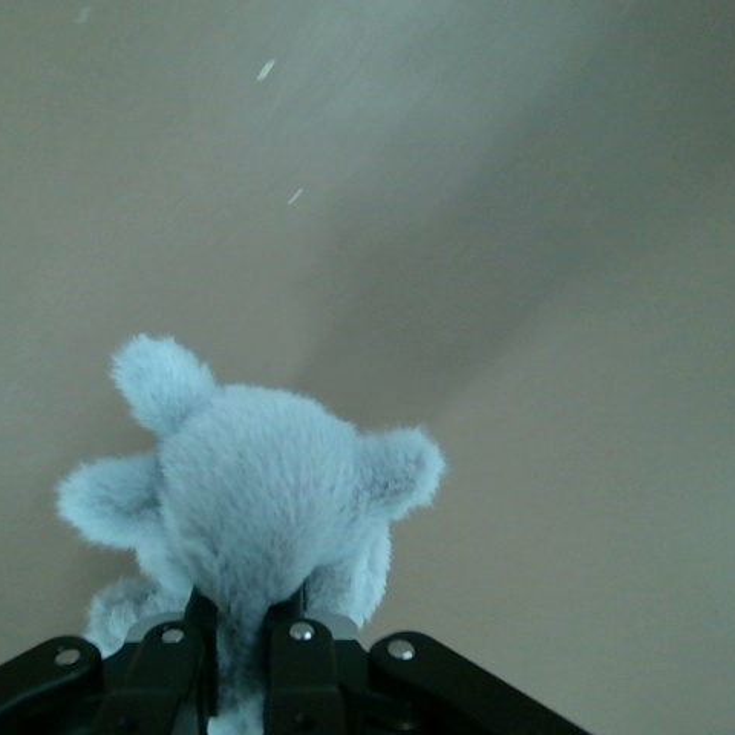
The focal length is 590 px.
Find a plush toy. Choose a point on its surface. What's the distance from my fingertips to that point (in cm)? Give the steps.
Where the fingertips would meet: pixel (250, 585), depth ≈ 16.4 cm
Plush toy: pixel (261, 496), depth ≈ 13.0 cm
Forward = object depth - fingertip depth = 13.0 - 16.4 = -3.4 cm
Right of the fingertips ≈ 0.5 cm
Down from the fingertips ≈ -3.2 cm
Distance = sqrt(forward^2 + right^2 + down^2) = sqrt((-3.4)^2 + 0.5^2 + (-3.2)^2) = 4.7 cm
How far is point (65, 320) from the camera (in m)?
0.292
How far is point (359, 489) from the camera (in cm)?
14.1
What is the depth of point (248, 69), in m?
0.275
